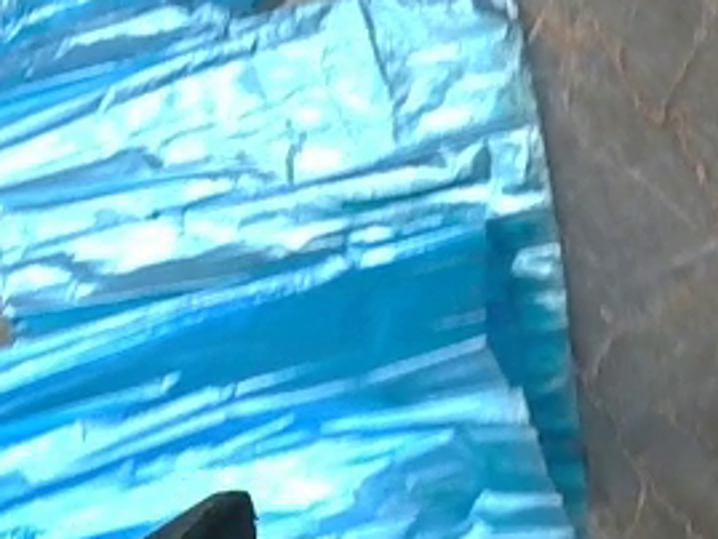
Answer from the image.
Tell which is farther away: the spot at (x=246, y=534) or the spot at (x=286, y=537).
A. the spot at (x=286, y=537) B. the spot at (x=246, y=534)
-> A
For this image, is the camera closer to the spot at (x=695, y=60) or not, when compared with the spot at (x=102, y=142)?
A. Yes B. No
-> A
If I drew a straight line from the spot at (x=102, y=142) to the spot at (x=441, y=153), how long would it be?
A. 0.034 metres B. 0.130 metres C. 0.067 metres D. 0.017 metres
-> C
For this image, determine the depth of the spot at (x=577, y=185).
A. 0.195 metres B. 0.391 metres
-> A
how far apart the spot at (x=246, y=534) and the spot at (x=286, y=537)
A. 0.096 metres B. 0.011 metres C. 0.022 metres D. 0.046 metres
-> D
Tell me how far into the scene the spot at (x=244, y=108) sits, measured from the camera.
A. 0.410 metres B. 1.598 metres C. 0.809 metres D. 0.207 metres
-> D
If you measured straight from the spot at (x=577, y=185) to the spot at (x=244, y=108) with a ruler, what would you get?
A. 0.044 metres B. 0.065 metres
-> B
